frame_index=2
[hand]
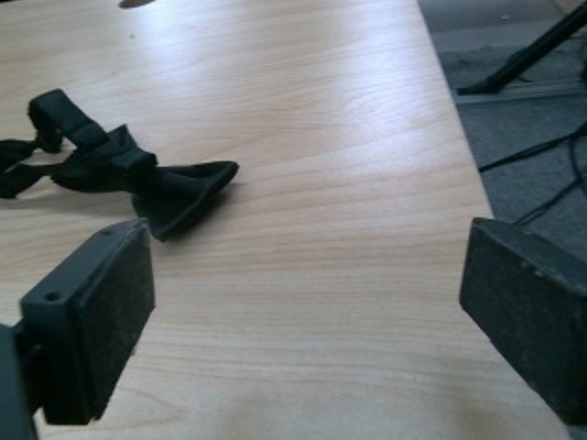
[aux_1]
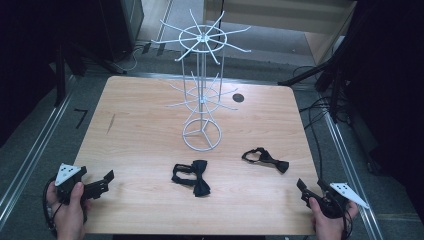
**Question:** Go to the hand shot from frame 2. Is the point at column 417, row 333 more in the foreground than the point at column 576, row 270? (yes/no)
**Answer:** No.

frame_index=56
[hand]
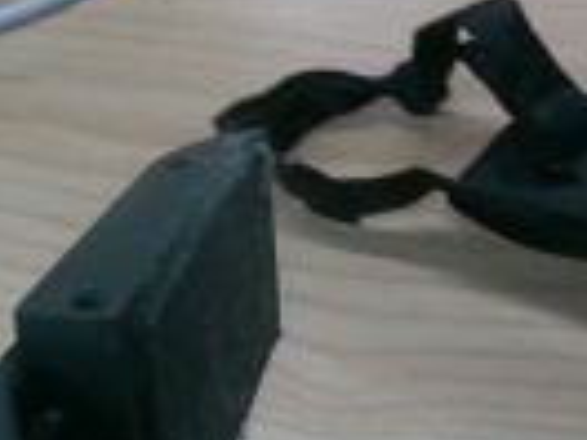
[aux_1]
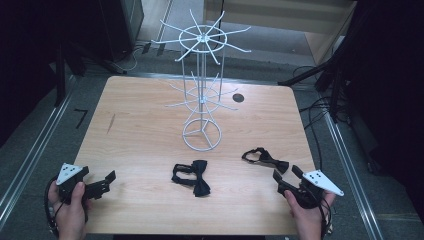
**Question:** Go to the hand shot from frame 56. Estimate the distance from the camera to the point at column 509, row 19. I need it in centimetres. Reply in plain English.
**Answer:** 19.9 cm from the camera.

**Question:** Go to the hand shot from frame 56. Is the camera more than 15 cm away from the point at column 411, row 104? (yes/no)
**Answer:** Yes.

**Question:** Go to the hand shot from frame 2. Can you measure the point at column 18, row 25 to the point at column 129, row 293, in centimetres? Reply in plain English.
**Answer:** It comes to 47.5 cm.

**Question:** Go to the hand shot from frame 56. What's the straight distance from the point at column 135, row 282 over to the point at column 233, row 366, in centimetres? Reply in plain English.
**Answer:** About 1.8 cm apart.

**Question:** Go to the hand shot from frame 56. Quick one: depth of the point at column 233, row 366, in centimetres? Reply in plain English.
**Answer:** Maybe 8.9 cm.

